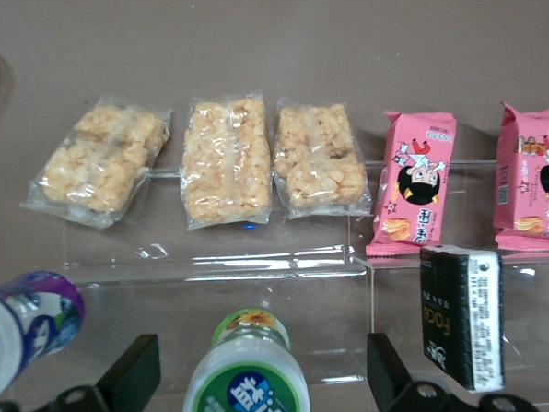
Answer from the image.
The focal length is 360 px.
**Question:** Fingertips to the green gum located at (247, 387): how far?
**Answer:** That's about 2.2 cm.

